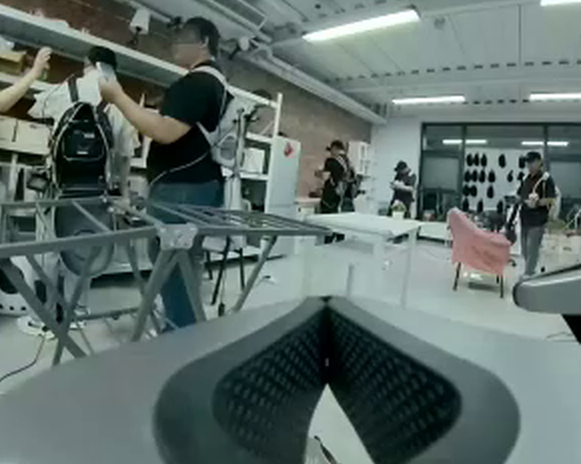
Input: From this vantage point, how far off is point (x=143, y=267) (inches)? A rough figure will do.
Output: 96 in
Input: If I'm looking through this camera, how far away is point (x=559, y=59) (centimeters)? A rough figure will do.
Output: 249 cm
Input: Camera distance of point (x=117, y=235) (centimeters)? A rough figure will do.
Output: 57 cm
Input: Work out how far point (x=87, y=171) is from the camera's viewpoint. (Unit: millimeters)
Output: 1428 mm
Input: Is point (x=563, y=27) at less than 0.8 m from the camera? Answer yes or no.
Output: No
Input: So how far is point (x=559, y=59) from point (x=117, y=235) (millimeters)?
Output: 4656 mm
